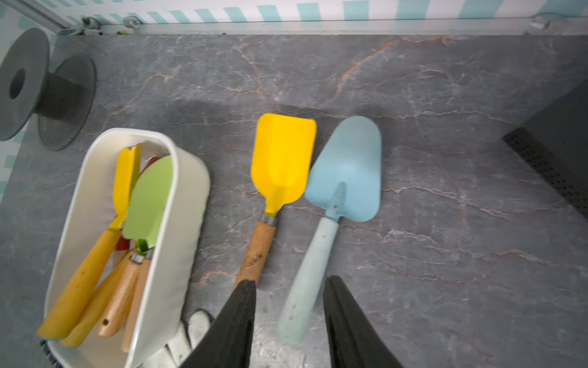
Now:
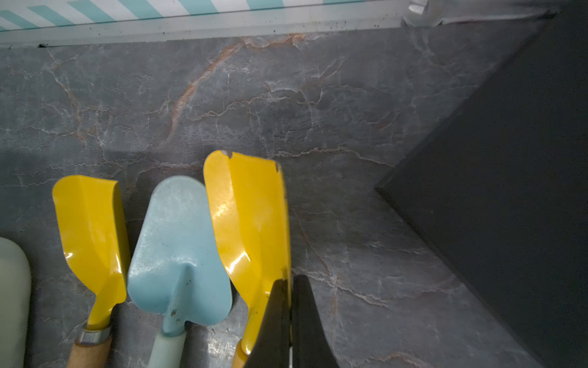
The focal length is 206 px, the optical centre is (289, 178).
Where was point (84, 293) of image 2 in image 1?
[250, 199]
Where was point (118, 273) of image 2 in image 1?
[288, 183]
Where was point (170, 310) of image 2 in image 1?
[332, 205]
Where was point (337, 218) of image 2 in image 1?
[469, 157]
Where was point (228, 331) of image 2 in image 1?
[371, 229]
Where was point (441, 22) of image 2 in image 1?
[559, 34]
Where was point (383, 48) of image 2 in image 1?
[515, 48]
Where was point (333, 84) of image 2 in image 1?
[472, 69]
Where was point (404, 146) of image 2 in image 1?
[528, 112]
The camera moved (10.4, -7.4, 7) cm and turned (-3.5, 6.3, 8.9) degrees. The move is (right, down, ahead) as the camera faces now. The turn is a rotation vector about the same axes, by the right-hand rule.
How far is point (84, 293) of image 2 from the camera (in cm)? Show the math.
Match in image 1: (250, 199)
Lens distortion: small, but non-square pixels can throw off triangulation
Depth ≈ 17.3 cm
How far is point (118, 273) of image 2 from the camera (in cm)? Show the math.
Match in image 1: (288, 183)
Lens distortion: small
Without the rotation = (288, 183) rotated by (3.5, -6.3, -8.9) degrees = (265, 172)
Shift in x = 265 − 118 = 147 px
Pixels from centre = 265 − 289 = -24 px
Depth = (focal length × move right − pixels from centre × move ahead) ÷ shift = (206 × 10.4 − (-24) × 7) ÷ 147 = (2142.4 − (-168)) ÷ 147 = 2310.4 ÷ 147 = 15.7 cm
